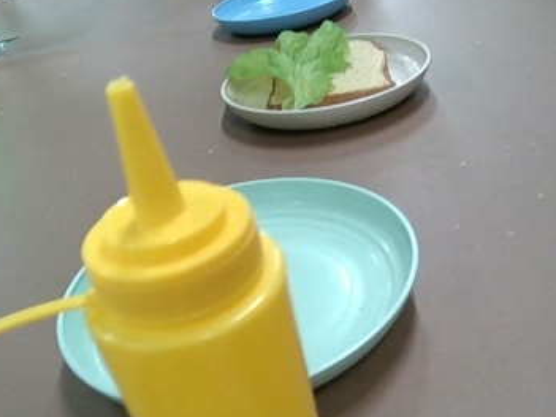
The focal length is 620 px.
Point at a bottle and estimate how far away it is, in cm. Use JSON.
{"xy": [189, 309], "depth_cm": 12.1}
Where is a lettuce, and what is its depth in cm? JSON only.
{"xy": [304, 61], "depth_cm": 57.9}
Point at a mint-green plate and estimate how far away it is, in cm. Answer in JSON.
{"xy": [347, 241], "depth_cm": 37.0}
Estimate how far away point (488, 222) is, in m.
0.377
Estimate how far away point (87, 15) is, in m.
1.118
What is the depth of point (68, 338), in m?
0.317
